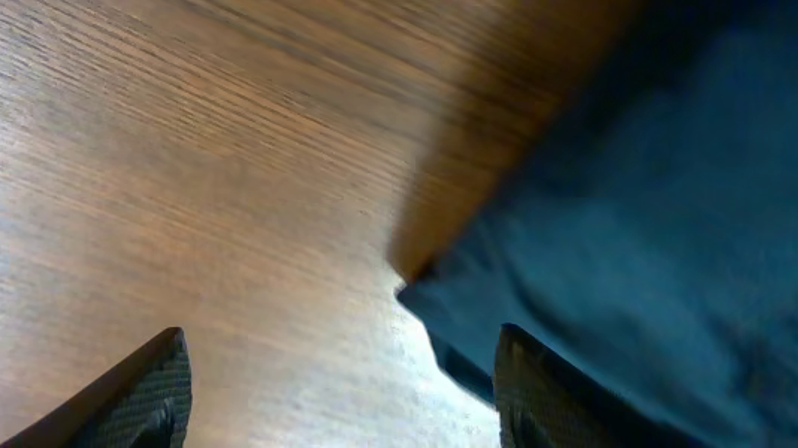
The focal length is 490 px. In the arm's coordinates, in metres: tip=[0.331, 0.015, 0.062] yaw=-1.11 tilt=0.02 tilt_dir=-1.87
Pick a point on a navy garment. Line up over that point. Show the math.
Navy garment: at (637, 248)
Spot straight below the gripper: (338, 179)
Error right in the picture: about 0.085 m
Error up in the picture: about -0.006 m
Picture right, in the arm's axes = (cos(yaw), sin(yaw)) = (cos(-1.11), sin(-1.11)) = (0.445, -0.896)
Picture up, in the arm's axes = (-sin(yaw), cos(yaw)) = (0.896, 0.445)
Move = error right * picture right + error up * picture up = 0.085 * (0.445, -0.896) + (-0.006) * (0.896, 0.445) = (0.032, -0.079) m
New position = tip + move = (0.331, 0.015) + (0.032, -0.079) = (0.363, -0.064) m
Length of the move = sqrt(0.032^2 + (-0.079)^2) = 0.085 m
Lined up to begin with (within 0.02 m)? 0.085 >= 0.02, so no
